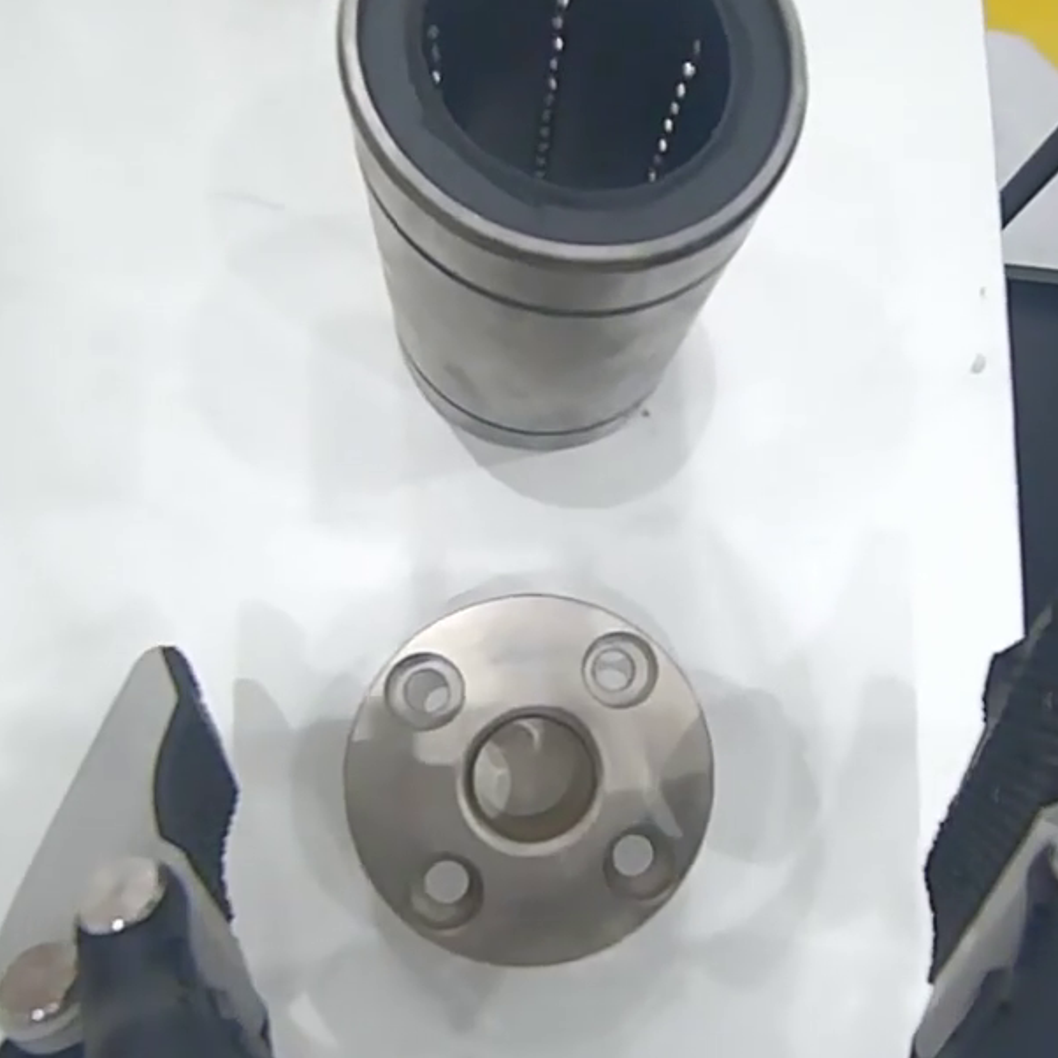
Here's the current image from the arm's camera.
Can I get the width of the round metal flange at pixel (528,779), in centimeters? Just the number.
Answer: 5.5
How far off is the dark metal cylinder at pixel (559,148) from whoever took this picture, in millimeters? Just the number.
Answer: 131
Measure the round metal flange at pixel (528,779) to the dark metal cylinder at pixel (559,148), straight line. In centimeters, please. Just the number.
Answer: 9.8
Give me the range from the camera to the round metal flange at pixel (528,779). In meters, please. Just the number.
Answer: 0.123
